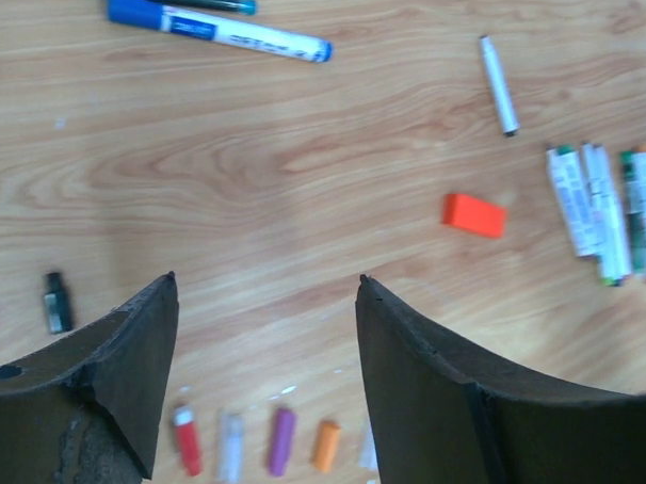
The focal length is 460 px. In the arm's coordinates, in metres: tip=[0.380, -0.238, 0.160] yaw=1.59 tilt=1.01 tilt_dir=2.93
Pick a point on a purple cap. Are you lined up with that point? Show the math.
Purple cap: pixel (285, 419)
Spot straight below the gripper: (186, 276)
Gap right in the image: about 0.065 m
Gap up in the image: about -0.092 m
Image right, in the arm's axes = (cos(yaw), sin(yaw)) = (cos(1.59), sin(1.59)) = (-0.019, 1.000)
Image up, in the arm's axes = (-sin(yaw), cos(yaw)) = (-1.000, -0.019)
Move = gap right * image right + gap up * image up = 0.065 * (-0.019, 1.000) + (-0.092) * (-1.000, -0.019) = (0.091, 0.067) m
Target = tip + move = (0.380, -0.238) + (0.091, 0.067) = (0.471, -0.171) m
Distance to move = sqrt(0.091^2 + 0.067^2) = 0.113 m
Lined up (within 0.02 m)? 0.113 >= 0.02, so no
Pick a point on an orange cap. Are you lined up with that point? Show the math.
Orange cap: pixel (328, 433)
Spot straight below the gripper: (186, 276)
Gap right in the image: about 0.099 m
Gap up in the image: about -0.105 m
Image right, in the arm's axes = (cos(yaw), sin(yaw)) = (cos(1.59), sin(1.59)) = (-0.019, 1.000)
Image up, in the arm's axes = (-sin(yaw), cos(yaw)) = (-1.000, -0.019)
Move = gap right * image right + gap up * image up = 0.099 * (-0.019, 1.000) + (-0.105) * (-1.000, -0.019) = (0.103, 0.101) m
Target = tip + move = (0.380, -0.238) + (0.103, 0.101) = (0.483, -0.137) m
Distance to move = sqrt(0.103^2 + 0.101^2) = 0.144 m
Lined up (within 0.02 m)? 0.144 >= 0.02, so no
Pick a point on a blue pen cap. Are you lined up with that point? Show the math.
Blue pen cap: pixel (136, 12)
Spot straight below the gripper: (186, 276)
Gap right in the image: about -0.037 m
Gap up in the image: about 0.154 m
Image right, in the arm's axes = (cos(yaw), sin(yaw)) = (cos(1.59), sin(1.59)) = (-0.019, 1.000)
Image up, in the arm's axes = (-sin(yaw), cos(yaw)) = (-1.000, -0.019)
Move = gap right * image right + gap up * image up = -0.037 * (-0.019, 1.000) + 0.154 * (-1.000, -0.019) = (-0.153, -0.040) m
Target = tip + move = (0.380, -0.238) + (-0.153, -0.040) = (0.227, -0.278) m
Distance to move = sqrt((-0.153)^2 + (-0.040)^2) = 0.158 m
Lined up (within 0.02 m)? 0.158 >= 0.02, so no
